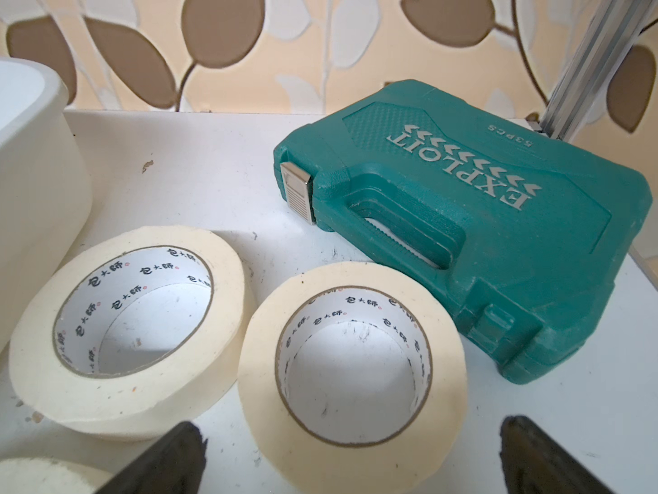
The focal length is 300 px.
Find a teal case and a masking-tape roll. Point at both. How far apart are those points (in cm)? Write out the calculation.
Teal case: pixel (519, 212), depth: about 20.4 cm
Masking-tape roll: pixel (127, 338), depth: about 19.5 cm
Difference in the image plane: about 26.8 cm
Depth difference = 20.4 - 19.5 = 0.9 cm
Distance = sqrt(difference in the image plane^2 + depth difference^2) = sqrt(26.8^2 + 0.9^2) = 26.8 cm
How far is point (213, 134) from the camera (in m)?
0.346
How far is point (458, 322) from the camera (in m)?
0.188
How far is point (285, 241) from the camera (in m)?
0.251
